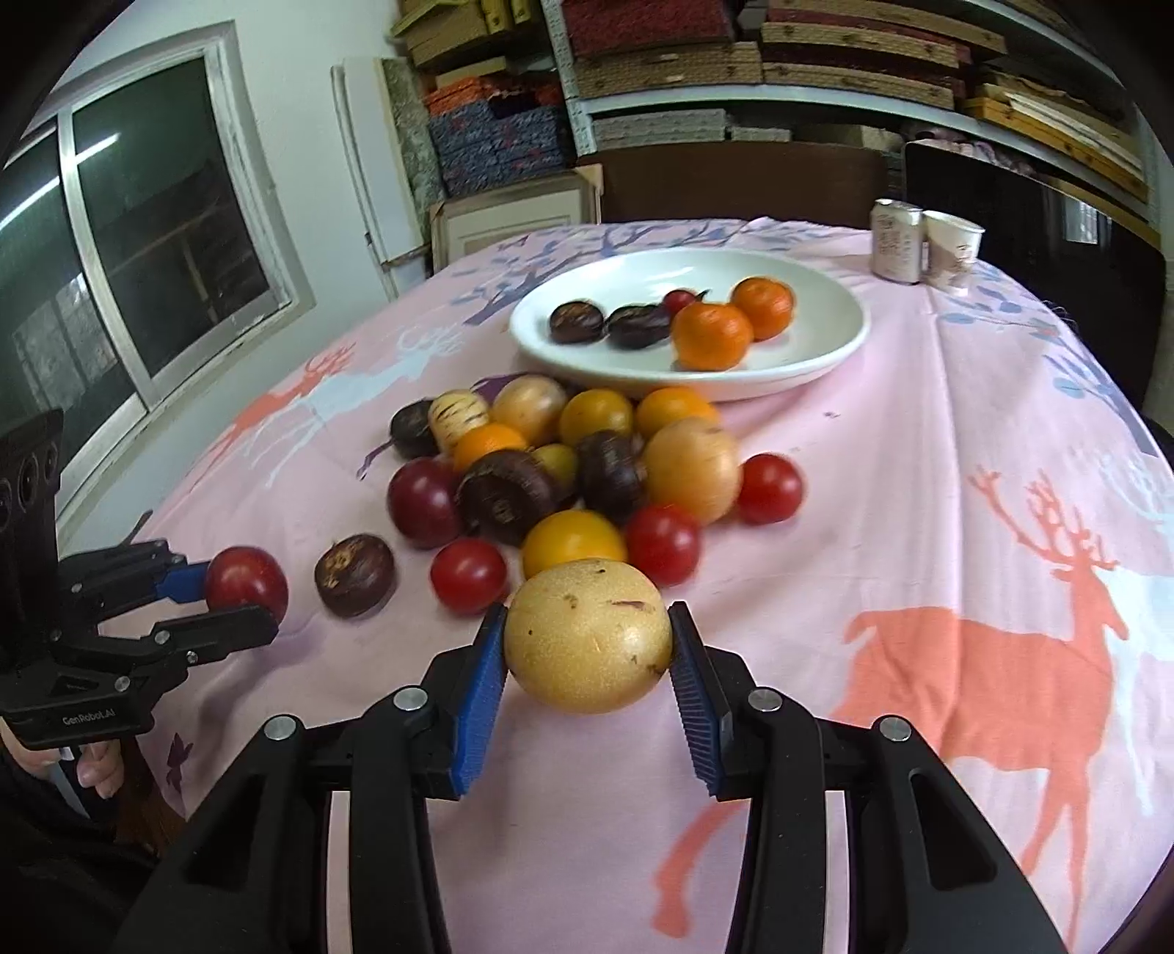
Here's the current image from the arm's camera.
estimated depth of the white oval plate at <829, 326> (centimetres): 27.1
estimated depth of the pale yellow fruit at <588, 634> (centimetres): 9.8
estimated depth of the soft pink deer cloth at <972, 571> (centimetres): 13.3
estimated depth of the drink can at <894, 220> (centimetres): 32.4
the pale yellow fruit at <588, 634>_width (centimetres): 4.1
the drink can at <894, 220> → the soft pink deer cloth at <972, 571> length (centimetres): 40.9
